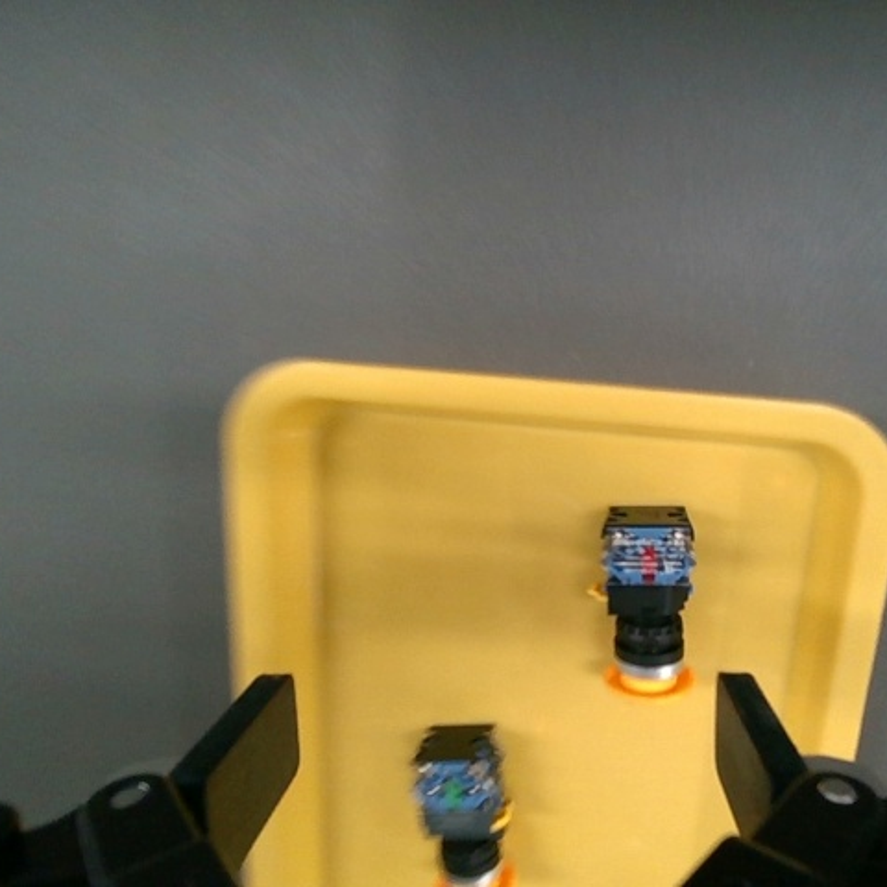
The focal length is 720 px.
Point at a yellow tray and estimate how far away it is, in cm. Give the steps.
Pixel: (416, 512)
Endpoints: (231, 624), (878, 624)
Apparent size = 878 − 231 = 647 px
True size ≈ 27.2 cm
Distance from the camera = focal length × true size / apparent size = 720 × 27.2 / 647 = 30.3 cm
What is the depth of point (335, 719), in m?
0.350
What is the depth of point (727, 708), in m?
0.139
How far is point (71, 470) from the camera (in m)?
0.341
